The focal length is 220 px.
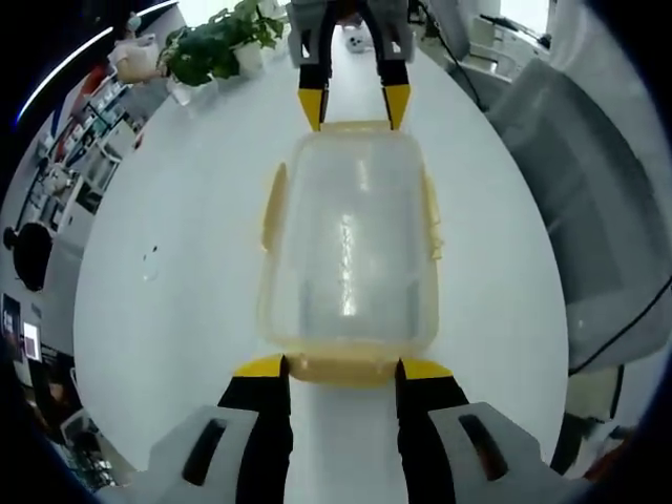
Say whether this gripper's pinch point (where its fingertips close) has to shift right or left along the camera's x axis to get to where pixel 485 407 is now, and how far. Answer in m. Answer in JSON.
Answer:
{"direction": "right", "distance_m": 0.051}

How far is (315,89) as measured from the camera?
0.481 ft

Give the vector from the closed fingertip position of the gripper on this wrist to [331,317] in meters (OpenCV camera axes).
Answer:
(-0.006, 0.006, 0.066)

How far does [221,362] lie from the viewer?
20.4cm

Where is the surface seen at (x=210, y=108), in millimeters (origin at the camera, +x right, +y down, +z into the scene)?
(-355, -392, 433)

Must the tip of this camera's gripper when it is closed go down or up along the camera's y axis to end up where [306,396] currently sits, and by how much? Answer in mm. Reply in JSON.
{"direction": "down", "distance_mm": 88}

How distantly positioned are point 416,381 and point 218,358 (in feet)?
0.73

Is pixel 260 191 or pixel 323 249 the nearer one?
pixel 323 249

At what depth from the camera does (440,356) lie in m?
0.18

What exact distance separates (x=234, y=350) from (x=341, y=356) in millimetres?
161

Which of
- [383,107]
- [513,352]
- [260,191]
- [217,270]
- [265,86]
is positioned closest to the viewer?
[513,352]

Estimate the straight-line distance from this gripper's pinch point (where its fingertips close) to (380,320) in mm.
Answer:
71

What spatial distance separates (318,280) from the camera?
20.2 centimetres

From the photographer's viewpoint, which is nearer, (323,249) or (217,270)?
(323,249)

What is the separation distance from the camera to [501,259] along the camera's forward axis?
7.91 inches

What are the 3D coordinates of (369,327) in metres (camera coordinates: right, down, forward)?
(0.024, 0.063, 0.184)

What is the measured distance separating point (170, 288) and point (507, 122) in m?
0.60

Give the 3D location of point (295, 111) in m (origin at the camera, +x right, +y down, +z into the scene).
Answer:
(-0.083, -0.257, 0.341)

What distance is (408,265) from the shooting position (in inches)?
7.71

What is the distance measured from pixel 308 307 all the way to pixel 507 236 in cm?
23.5

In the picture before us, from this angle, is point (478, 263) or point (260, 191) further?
point (260, 191)

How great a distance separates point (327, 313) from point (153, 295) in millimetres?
284

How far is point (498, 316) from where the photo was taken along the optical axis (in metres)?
0.18

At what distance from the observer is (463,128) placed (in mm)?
278

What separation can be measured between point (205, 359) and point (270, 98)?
0.50 metres

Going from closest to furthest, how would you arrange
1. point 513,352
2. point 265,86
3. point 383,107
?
point 513,352 < point 383,107 < point 265,86

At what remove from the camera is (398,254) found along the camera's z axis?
200 mm
